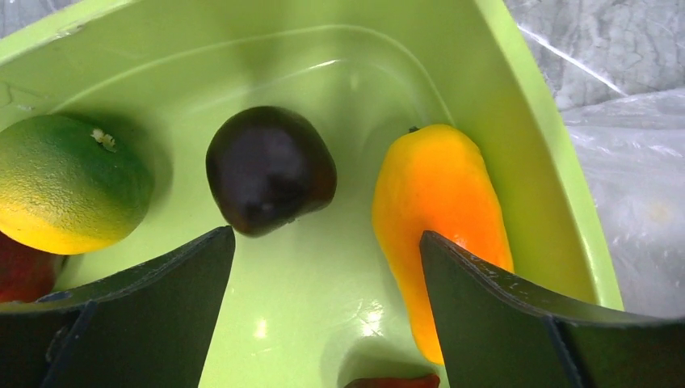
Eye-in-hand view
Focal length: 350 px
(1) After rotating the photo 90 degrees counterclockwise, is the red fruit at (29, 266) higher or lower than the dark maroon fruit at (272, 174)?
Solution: lower
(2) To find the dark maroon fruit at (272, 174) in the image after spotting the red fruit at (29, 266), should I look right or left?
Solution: right
